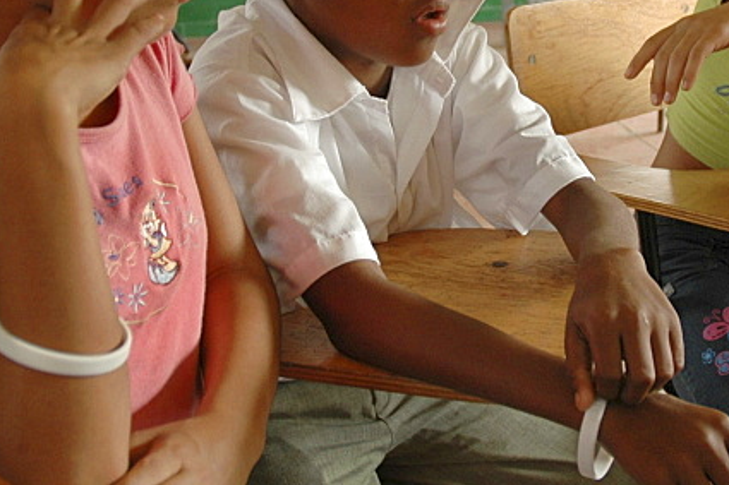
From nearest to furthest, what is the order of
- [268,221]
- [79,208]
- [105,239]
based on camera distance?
1. [79,208]
2. [105,239]
3. [268,221]

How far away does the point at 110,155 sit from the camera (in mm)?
976

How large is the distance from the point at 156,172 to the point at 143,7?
0.22 m

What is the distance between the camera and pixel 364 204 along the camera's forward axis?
1.34m

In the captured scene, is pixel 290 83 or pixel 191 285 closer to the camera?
pixel 191 285

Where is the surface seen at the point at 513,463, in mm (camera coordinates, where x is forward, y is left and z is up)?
(1234, -157, -230)

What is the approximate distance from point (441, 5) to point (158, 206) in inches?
16.4

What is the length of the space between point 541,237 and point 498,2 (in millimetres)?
5668

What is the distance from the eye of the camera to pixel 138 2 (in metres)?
0.83

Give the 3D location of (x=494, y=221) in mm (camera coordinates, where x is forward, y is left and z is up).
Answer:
(1364, -154, 24)

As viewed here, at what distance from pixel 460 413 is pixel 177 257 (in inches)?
15.5

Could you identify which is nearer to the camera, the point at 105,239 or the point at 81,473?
the point at 81,473

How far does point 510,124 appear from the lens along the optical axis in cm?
134

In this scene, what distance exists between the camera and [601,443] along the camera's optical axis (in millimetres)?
1027

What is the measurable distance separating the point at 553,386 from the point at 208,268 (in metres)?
0.34

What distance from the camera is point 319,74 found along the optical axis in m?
1.27

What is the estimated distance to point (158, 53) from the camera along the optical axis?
1.10 metres

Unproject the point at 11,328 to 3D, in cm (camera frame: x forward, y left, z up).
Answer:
(77, 22, -5)

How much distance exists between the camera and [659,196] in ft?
4.29

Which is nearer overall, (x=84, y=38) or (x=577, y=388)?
(x=84, y=38)

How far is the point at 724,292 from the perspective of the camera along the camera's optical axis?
1.42 meters

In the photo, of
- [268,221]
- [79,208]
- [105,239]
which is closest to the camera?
[79,208]

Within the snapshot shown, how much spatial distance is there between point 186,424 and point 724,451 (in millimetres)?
427
